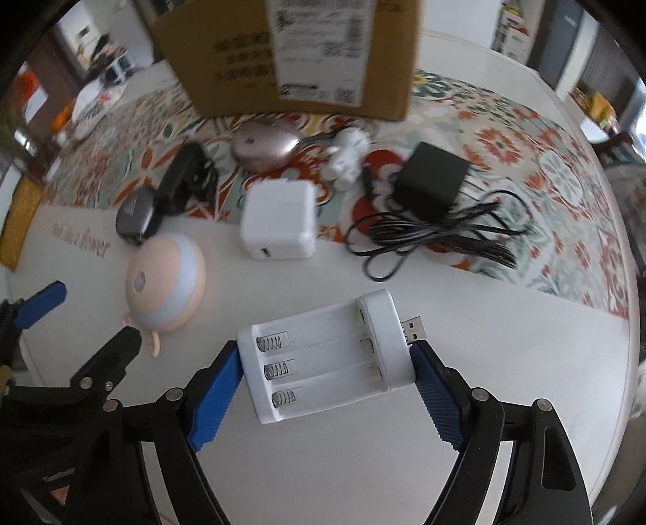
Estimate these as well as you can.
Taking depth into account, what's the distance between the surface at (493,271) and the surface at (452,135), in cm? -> 13.8
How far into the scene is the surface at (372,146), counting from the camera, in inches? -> 7.3
